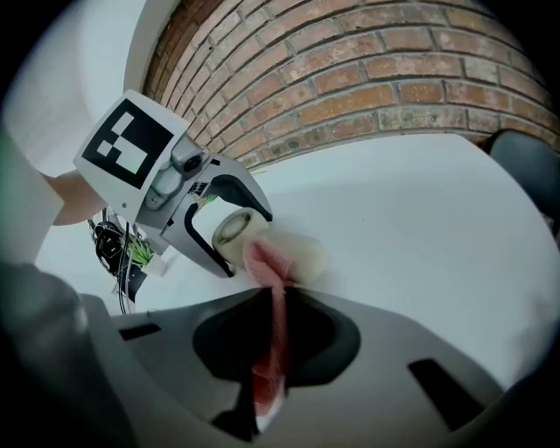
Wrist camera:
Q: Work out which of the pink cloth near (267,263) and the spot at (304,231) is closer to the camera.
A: The pink cloth near (267,263)
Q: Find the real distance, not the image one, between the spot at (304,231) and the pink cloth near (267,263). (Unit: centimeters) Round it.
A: 7 centimetres
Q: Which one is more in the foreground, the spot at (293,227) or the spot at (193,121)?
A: The spot at (293,227)
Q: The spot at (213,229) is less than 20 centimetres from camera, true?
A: No
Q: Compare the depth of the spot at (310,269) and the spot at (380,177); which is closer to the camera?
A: The spot at (310,269)
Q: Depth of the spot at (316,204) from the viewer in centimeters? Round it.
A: 18 centimetres
